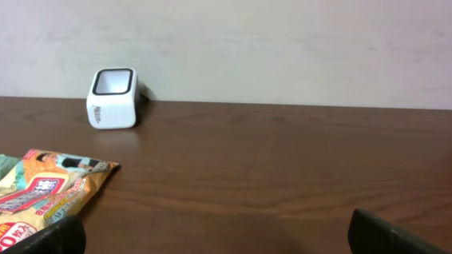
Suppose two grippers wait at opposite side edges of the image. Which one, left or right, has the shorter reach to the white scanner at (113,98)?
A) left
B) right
A

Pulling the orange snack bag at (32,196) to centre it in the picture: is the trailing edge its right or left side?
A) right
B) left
B

